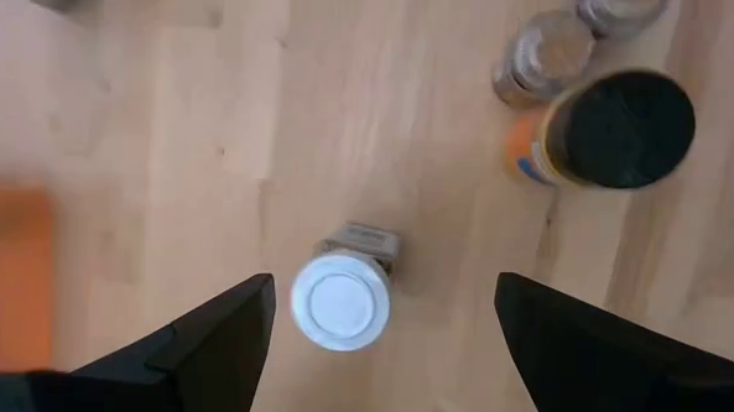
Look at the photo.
sideways offset the white-topped jar located at column 339, row 301 vs gripper
1.3 cm to the left

The gripper should point straight at the black-lidded orange jar located at column 620, row 124. How far must it move in each in-plane direction?
9.1 cm to the right, 4.1 cm up

